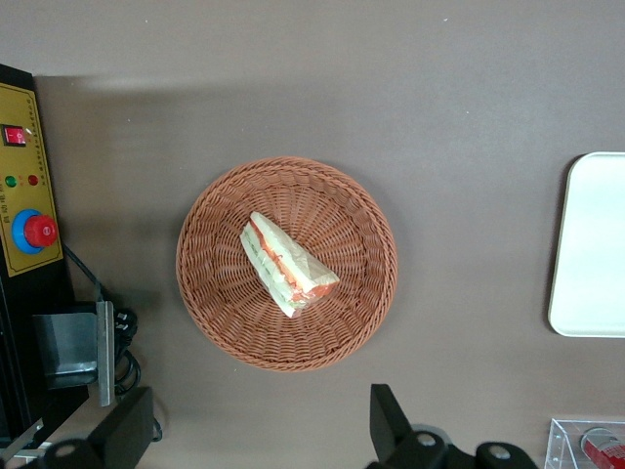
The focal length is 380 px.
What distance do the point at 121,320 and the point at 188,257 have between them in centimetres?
14.8

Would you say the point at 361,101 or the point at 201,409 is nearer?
the point at 361,101

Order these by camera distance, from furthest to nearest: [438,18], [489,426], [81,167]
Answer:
[489,426] → [81,167] → [438,18]

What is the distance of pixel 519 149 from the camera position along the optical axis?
519 millimetres

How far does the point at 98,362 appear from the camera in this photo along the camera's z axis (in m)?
0.507

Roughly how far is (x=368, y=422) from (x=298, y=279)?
0.313m

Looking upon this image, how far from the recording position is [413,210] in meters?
0.538

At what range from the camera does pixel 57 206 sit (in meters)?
0.549

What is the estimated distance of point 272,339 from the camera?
553mm

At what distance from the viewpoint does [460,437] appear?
599 millimetres

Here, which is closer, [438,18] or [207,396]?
[438,18]

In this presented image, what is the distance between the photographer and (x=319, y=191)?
526 mm

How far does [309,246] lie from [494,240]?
10.50 inches

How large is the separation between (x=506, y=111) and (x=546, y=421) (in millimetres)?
477

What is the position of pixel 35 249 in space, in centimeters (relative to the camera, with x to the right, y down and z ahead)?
(-36.2, 1.3, 48.7)

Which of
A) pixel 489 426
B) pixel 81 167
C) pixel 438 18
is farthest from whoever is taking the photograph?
pixel 489 426

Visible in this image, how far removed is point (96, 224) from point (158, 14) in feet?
0.999

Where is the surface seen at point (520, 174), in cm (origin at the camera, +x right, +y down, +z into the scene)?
(28.5, -9.0, 52.5)

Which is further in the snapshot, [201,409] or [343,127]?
[201,409]

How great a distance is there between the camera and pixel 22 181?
47.5cm

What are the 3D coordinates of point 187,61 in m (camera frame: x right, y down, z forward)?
(-0.174, -0.242, 0.511)

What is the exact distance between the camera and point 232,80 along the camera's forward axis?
0.514 metres

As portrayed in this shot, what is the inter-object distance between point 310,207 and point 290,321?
171 mm
